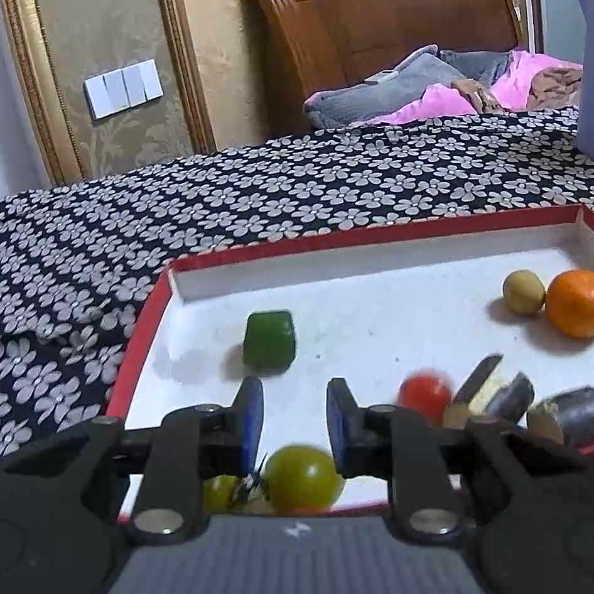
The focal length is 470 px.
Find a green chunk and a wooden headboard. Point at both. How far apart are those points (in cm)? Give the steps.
Green chunk: pixel (269, 338), depth: about 25.7 cm
Wooden headboard: pixel (375, 31), depth: about 133.4 cm
Difference across the image: about 84.8 cm
Depth difference = 133.4 - 25.7 = 107.7 cm
Straight-line distance = sqrt(difference across the image^2 + depth difference^2) = sqrt(84.8^2 + 107.7^2) = 137.1 cm
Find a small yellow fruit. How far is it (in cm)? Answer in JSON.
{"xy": [523, 292], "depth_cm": 25.8}
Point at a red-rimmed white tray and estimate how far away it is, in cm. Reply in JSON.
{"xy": [375, 244], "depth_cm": 31.7}
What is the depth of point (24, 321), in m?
0.354
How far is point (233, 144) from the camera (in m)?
1.203
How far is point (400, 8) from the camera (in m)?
1.414
